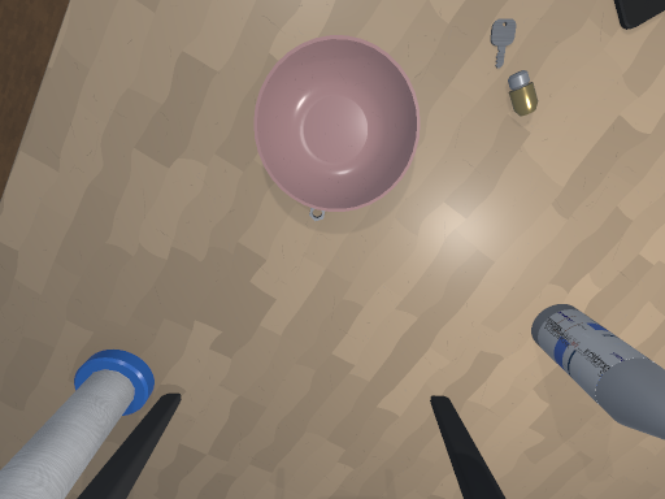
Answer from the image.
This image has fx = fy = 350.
Prompt: Would you say the plug at (522, 94) sits under 20 cm away from the camera? (Y/N)
Response: N.

Prompt: What's the range from the camera to the bottle at (604, 368) (centimeters)? A rough figure will do.
Response: 34 cm.

Prompt: what is distance of pixel (599, 267) to the camera
In centimeters, please. A rough figure will do.
Response: 42 cm.

Prompt: So how far away from us is the bowl at (337, 124) in this picture (centimeters)? A rough figure will do.
Response: 35 cm.

Prompt: Which is more close to camera, pixel (411, 442) or the key at (501, 37)?
Response: The key at (501, 37).

Prompt: Depth reading at pixel (139, 163) (centimeters)? A rough figure will do.
Response: 36 cm.

Prompt: What's the z-distance of pixel (469, 338) from the camera (centimeters)? A rough figure will do.
Response: 45 cm.

